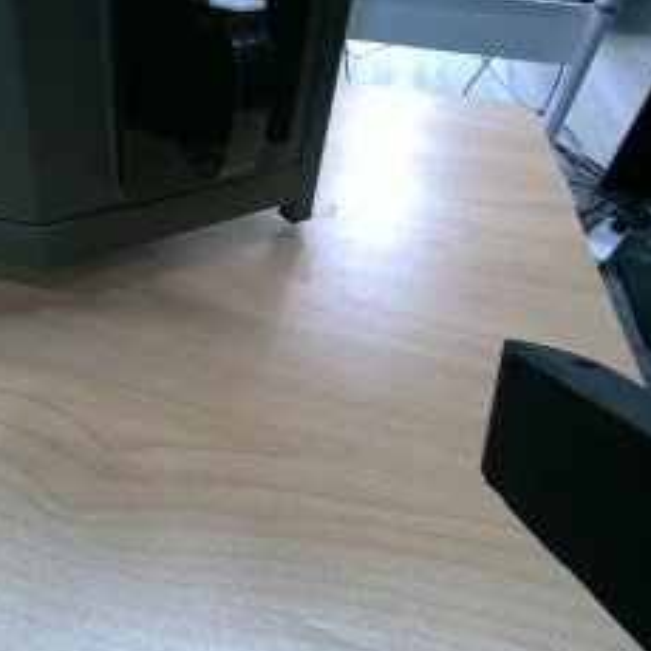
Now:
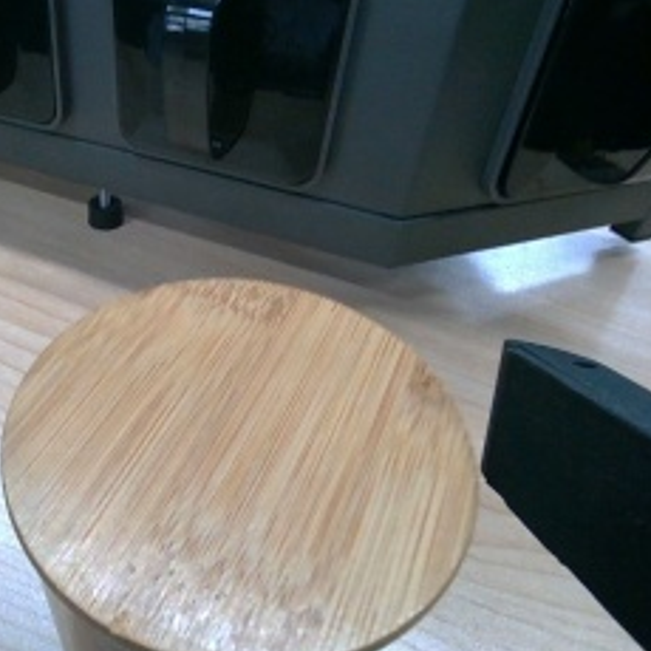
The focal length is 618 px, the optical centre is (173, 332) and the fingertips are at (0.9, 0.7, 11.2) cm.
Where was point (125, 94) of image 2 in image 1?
out of view
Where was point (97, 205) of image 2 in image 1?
out of view
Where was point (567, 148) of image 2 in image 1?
[187, 143]
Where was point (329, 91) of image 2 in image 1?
out of view
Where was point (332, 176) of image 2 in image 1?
out of view
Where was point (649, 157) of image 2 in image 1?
[226, 150]
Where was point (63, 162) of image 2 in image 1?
out of view
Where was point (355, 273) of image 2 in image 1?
[38, 278]
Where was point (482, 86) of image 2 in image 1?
[74, 92]
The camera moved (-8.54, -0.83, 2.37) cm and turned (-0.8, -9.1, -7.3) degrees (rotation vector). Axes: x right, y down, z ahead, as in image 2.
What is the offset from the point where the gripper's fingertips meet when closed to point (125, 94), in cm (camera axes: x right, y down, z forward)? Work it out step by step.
Same point in image 1: out of view, so can't triangulate
Depth ~ 22.9 cm
Right of the camera = (x - centre x) * depth / focal length = (125 - 173) * 22.9 / 618 = -1.8 cm
Down from the camera = (y - centre y) * depth / focal length = (94 - 332) * 22.9 / 618 = -8.8 cm
From the fingertips = (right, down, depth) - fingertips = (-1.8, -8.8, 22.9) - (0.9, 0.7, 11.2) = (-2.7, -9.5, 11.7) cm
Between the fingers? no
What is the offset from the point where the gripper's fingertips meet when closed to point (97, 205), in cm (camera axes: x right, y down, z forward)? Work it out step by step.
Same point in image 1: out of view, so can't triangulate
Depth ~ 27.6 cm
Right of the camera = (x - centre x) * depth / focal length = (97 - 173) * 27.6 / 618 = -3.4 cm
Down from the camera = (y - centre y) * depth / focal length = (205 - 332) * 27.6 / 618 = -5.7 cm
From the fingertips = (right, down, depth) - fingertips = (-3.4, -5.7, 27.6) - (0.9, 0.7, 11.2) = (-4.3, -6.4, 16.4) cm
Between the fingers? no
